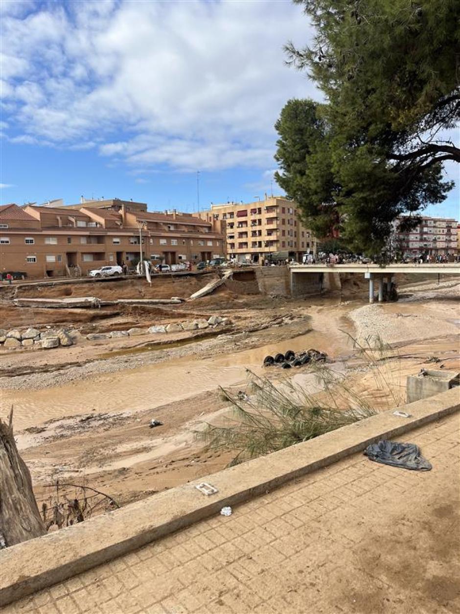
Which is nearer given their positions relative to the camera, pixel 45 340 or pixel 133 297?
pixel 45 340

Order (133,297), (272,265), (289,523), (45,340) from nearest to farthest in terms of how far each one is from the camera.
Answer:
(289,523)
(45,340)
(133,297)
(272,265)

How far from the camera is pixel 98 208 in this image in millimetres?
60688

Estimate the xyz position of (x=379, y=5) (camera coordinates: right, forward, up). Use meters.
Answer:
(2.73, 7.52, 5.50)

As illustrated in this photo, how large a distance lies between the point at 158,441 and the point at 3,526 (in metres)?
6.99

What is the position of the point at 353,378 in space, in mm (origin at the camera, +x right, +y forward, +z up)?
(4305, 14344, -2472)

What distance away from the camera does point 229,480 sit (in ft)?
13.0

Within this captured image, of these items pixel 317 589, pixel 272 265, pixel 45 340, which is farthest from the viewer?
pixel 272 265

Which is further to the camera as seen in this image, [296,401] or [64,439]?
[64,439]

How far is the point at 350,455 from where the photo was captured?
4.58 meters

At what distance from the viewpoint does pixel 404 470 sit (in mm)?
4230

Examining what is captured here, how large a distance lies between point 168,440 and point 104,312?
25.6m

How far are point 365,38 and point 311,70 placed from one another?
206 cm

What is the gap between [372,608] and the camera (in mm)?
2492

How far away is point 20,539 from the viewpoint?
3.73 meters

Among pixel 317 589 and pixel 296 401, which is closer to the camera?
pixel 317 589

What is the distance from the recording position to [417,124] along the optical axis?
33.5 feet

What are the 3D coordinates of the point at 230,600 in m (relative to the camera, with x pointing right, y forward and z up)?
(0.00, 2.55, -1.81)

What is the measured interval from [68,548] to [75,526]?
1.23 ft

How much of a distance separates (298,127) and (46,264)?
3624 cm

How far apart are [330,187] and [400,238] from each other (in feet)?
10.3

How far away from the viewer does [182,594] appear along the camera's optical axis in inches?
102

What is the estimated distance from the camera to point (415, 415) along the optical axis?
5.66 metres
